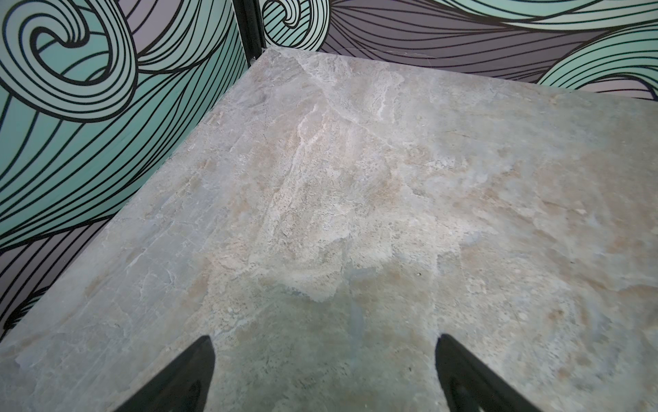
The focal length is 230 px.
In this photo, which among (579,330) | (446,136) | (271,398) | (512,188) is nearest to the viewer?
(271,398)

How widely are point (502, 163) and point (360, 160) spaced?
5.74 inches

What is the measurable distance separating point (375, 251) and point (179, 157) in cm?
21.2

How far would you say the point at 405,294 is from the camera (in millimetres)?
163

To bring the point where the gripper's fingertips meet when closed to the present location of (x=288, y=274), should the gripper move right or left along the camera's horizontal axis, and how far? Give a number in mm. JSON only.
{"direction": "left", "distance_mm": 25}

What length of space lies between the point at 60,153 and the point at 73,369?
6.61 inches

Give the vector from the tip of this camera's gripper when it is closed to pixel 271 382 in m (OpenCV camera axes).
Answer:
(-0.030, 0.043, 0.041)

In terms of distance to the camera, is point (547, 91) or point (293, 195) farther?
point (547, 91)

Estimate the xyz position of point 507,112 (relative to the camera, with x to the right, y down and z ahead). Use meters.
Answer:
(0.224, -0.114, 0.282)

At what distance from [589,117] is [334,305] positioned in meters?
0.375

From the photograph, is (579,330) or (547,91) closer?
(579,330)

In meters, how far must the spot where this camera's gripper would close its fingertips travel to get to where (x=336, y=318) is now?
0.063

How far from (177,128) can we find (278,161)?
174mm

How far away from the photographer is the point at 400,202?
0.208 m

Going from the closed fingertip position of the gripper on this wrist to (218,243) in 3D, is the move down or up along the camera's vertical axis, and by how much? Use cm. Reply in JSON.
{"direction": "up", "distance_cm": 2.7}

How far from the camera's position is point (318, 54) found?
1.192ft

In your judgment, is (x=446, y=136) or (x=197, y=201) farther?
(x=446, y=136)

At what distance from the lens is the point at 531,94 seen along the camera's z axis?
1.001ft

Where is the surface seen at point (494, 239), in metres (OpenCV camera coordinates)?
(0.138, 0.021, 0.188)

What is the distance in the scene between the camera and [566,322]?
154 mm

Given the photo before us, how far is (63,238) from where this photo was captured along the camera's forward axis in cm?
21.4

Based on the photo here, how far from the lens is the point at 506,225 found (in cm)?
19.5

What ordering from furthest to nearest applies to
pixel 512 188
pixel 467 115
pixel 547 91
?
pixel 547 91, pixel 467 115, pixel 512 188

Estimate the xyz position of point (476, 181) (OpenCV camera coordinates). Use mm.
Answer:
(147, -28, 222)

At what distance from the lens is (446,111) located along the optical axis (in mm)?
283

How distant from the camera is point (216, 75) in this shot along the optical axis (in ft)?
1.163

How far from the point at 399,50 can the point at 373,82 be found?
97 mm
